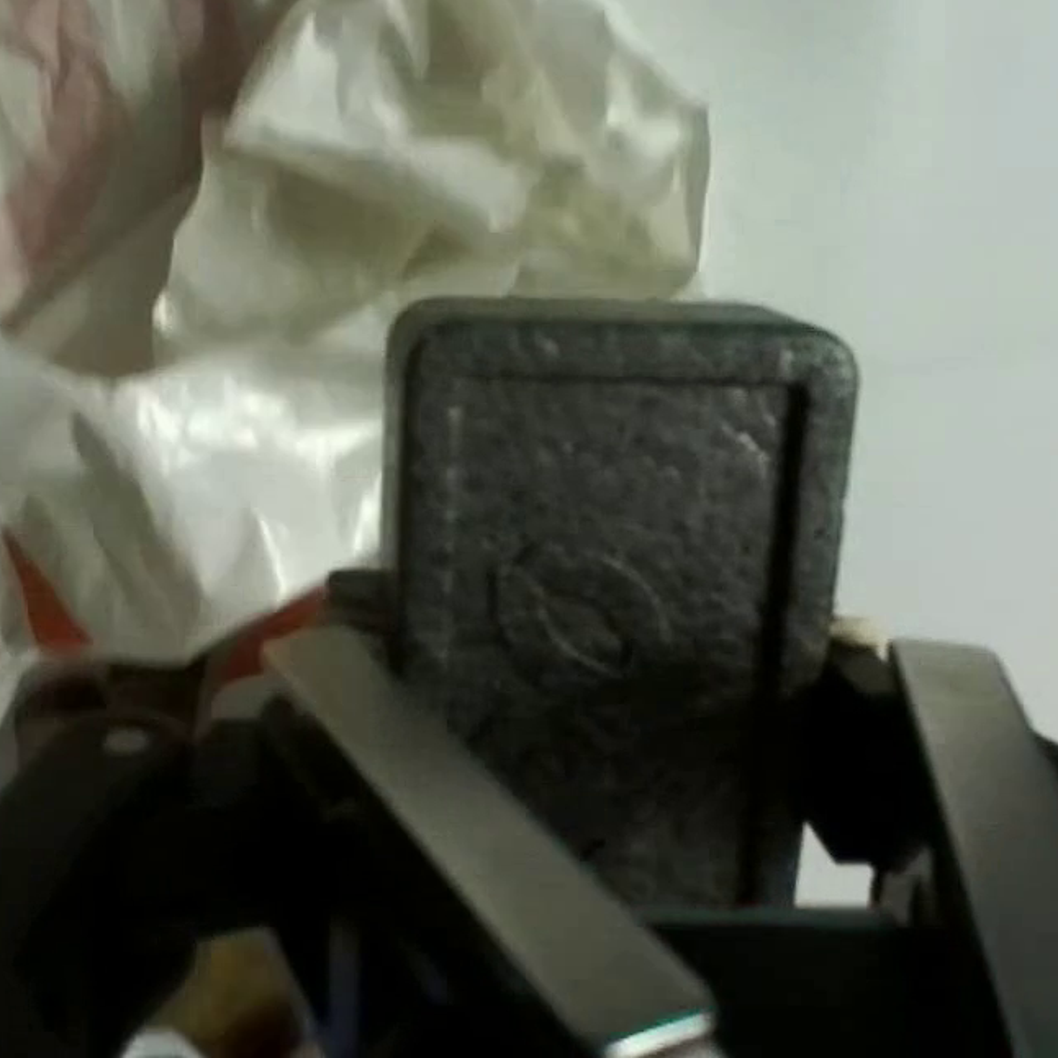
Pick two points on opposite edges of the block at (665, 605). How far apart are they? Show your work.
Physical size: about 4.6 cm
Edge pixels: (390, 599), (832, 610)
Size in pixels = sqrt((832 - 390)^2 + (610 - 599)^2) = 442 px
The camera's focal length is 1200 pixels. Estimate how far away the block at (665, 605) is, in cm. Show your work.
Distance from the camera = focal length * physical size / size in pixels = 1200 * 4.6 / 442 = 12.5 cm
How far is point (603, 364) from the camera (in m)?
0.119
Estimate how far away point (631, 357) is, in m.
0.119
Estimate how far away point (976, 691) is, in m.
0.114
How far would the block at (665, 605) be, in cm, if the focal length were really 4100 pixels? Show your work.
Distance from the camera = focal length * physical size / size in pixels = 4100 * 4.6 / 442 = 42.7 cm
